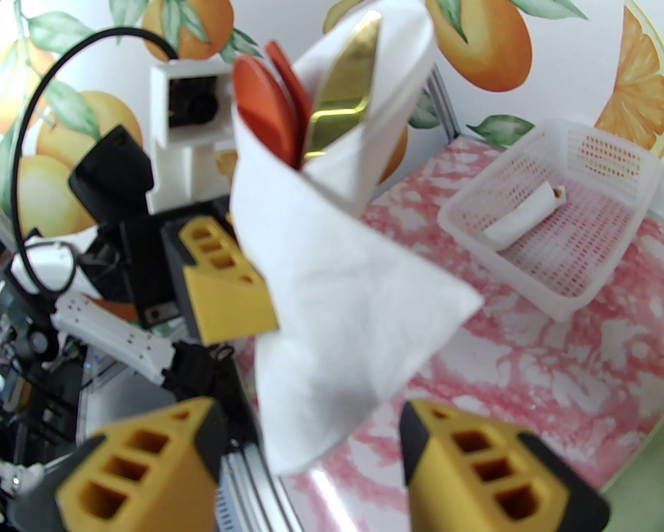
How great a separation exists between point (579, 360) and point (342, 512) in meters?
0.346

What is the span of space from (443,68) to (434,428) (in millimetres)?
835

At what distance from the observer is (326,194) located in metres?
0.095

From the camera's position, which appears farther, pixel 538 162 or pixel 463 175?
pixel 463 175

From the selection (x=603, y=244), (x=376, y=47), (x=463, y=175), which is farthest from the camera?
(x=463, y=175)

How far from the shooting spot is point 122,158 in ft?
0.680

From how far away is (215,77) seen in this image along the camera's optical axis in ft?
0.483

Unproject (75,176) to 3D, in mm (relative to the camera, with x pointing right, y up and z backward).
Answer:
(-164, 52, -192)

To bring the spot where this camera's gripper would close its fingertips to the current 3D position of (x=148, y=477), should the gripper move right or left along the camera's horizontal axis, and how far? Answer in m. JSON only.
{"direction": "left", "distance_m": 0.034}

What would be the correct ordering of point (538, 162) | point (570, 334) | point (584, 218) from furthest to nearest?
point (538, 162) > point (584, 218) > point (570, 334)

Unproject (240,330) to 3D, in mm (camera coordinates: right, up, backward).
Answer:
(-28, -31, -132)

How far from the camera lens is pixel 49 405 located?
2.160 metres

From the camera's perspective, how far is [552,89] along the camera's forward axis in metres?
0.446

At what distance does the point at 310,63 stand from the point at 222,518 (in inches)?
21.80

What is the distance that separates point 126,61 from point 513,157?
71.6 cm

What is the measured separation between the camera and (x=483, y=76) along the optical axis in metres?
0.594

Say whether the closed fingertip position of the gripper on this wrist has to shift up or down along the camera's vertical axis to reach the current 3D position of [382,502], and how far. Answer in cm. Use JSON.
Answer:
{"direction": "down", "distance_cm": 24.7}

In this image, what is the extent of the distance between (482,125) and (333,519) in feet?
2.734

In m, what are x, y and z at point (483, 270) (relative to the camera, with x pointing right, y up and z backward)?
(0.263, -0.030, -0.484)

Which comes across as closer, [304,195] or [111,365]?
[304,195]

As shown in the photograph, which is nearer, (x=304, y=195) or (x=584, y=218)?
(x=304, y=195)

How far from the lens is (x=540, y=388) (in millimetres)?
315

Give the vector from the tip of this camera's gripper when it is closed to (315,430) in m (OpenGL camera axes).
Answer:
(-0.001, -0.023, -0.035)

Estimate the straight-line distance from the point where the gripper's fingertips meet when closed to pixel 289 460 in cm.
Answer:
7.1

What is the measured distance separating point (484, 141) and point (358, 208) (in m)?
0.804

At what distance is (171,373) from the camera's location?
1.449 ft

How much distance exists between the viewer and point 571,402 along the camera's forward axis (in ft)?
0.908
